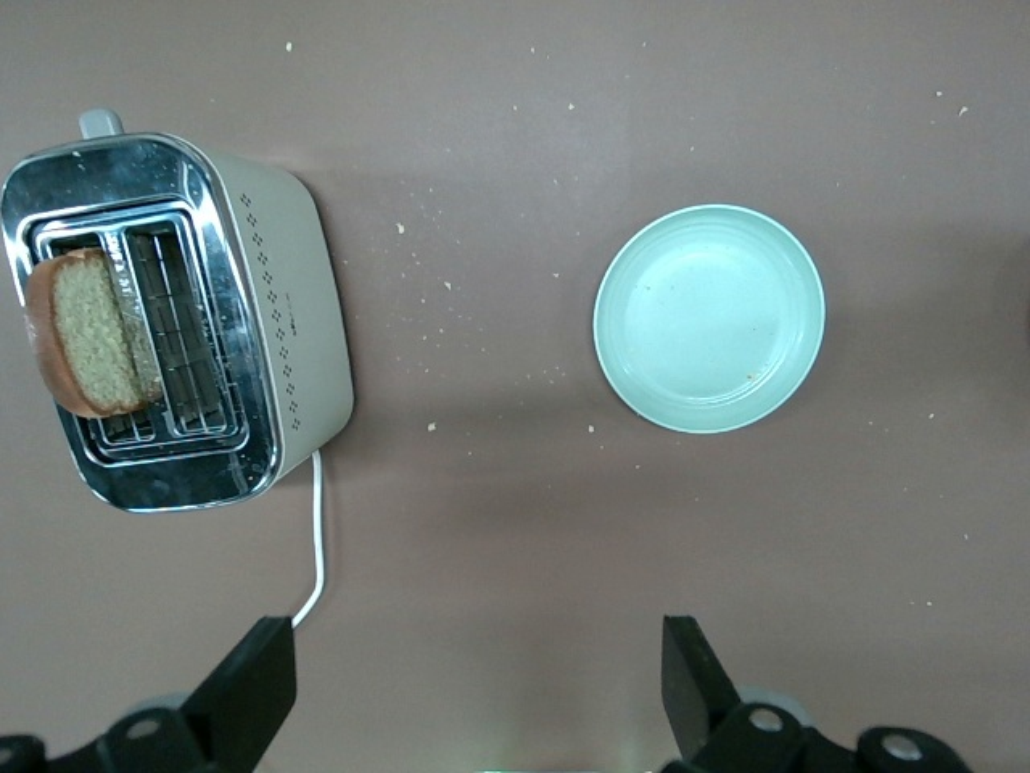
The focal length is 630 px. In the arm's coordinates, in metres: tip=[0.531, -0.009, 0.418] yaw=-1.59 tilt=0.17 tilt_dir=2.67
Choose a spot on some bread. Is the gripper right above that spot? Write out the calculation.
Bread: pixel (73, 314)
Spot straight below the gripper: (543, 350)
Gap right in the picture ≈ -0.274 m
Gap up in the picture ≈ 0.060 m
Picture right, in the arm's axes = (cos(yaw), sin(yaw)) = (cos(-1.59), sin(-1.59)) = (-0.019, -1.000)
Picture up, in the arm's axes = (-sin(yaw), cos(yaw)) = (1.000, -0.019)
Move = gap right * picture right + gap up * picture up = -0.274 * (-0.019, -1.000) + 0.060 * (1.000, -0.019) = (0.065, 0.273) m
Target = tip + move = (0.531, -0.009) + (0.065, 0.273) = (0.596, 0.264) m
Length of the move = sqrt(0.065^2 + 0.273^2) = 0.281 m
Lined up (within 0.02 m)? 0.281 >= 0.02, so no
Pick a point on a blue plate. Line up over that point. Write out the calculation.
Blue plate: pixel (710, 313)
Spot straight below the gripper: (543, 350)
Gap right in the picture ≈ 0.148 m
Gap up in the picture ≈ 0.033 m
Picture right, in the arm's axes = (cos(yaw), sin(yaw)) = (cos(-1.59), sin(-1.59)) = (-0.019, -1.000)
Picture up, in the arm's axes = (-sin(yaw), cos(yaw)) = (1.000, -0.019)
Move = gap right * picture right + gap up * picture up = 0.148 * (-0.019, -1.000) + 0.033 * (1.000, -0.019) = (0.030, -0.149) m
Target = tip + move = (0.531, -0.009) + (0.030, -0.149) = (0.561, -0.158) m
Length of the move = sqrt(0.030^2 + (-0.149)^2) = 0.152 m
Lined up before moving (within 0.02 m)? 0.152 >= 0.02, so no
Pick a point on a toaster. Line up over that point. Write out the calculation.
Toaster: pixel (210, 234)
Spot straight below the gripper: (543, 350)
Gap right in the picture ≈ -0.202 m
Gap up in the picture ≈ 0.106 m
Picture right, in the arm's axes = (cos(yaw), sin(yaw)) = (cos(-1.59), sin(-1.59)) = (-0.019, -1.000)
Picture up, in the arm's axes = (-sin(yaw), cos(yaw)) = (1.000, -0.019)
Move = gap right * picture right + gap up * picture up = -0.202 * (-0.019, -1.000) + 0.106 * (1.000, -0.019) = (0.110, 0.200) m
Target = tip + move = (0.531, -0.009) + (0.110, 0.200) = (0.641, 0.191) m
Length of the move = sqrt(0.110^2 + 0.200^2) = 0.228 m
Lined up before moving (within 0.02 m)? 0.228 >= 0.02, so no
